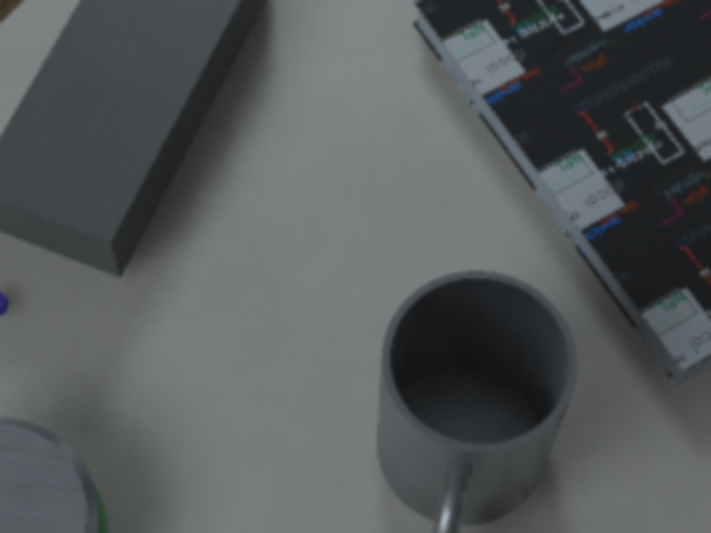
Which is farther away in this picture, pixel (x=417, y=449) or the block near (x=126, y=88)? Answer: the block near (x=126, y=88)
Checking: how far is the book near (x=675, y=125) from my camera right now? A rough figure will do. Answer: about 28 inches
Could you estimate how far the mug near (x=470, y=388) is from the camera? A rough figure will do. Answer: about 26 inches
